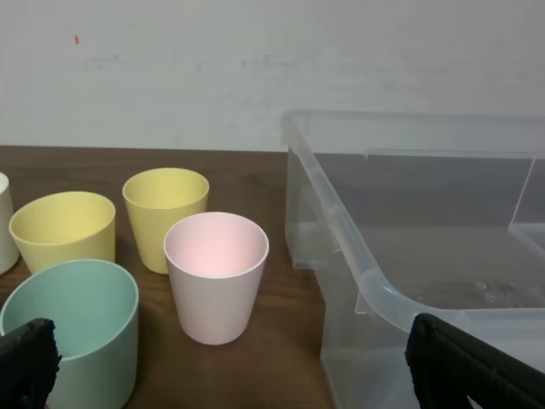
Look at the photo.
The pink cup at 216,242: which way does the mint cup at 82,294 have to move to get there, right or left? right
Is the pink cup at 216,242 wider than 4 centimetres across? yep
